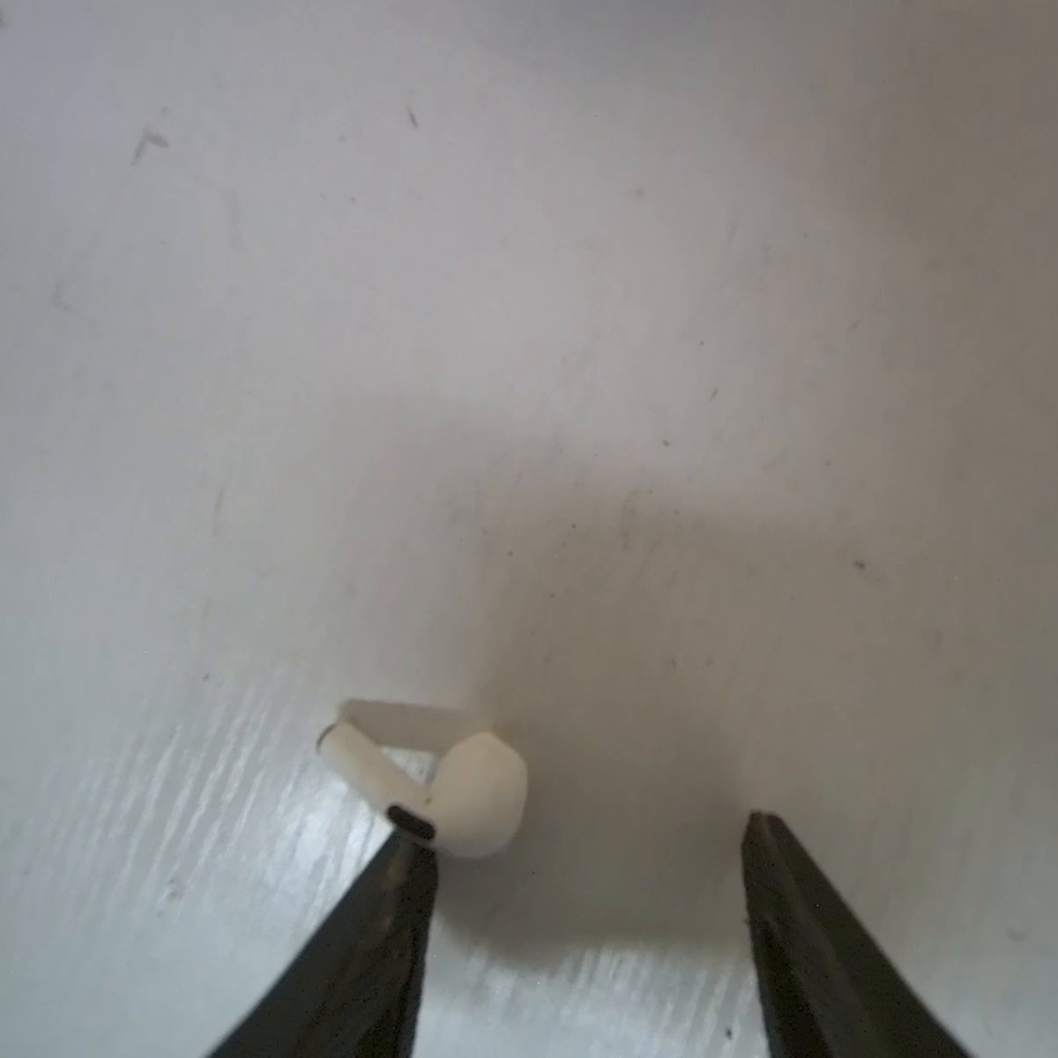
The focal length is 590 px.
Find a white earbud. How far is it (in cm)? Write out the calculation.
Pixel: (461, 813)
Endpoints: (345, 781), (524, 799)
Size in the image = sqrt((524 - 345)^2 + (799 - 781)^2) = 180 px
Real size: about 2.8 cm
Distance = focal length * real size / size in the image = 590 * 2.8 / 180 = 9.2 cm
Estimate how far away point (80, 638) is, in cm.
9.3
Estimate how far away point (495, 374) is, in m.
0.094
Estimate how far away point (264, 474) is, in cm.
9.3
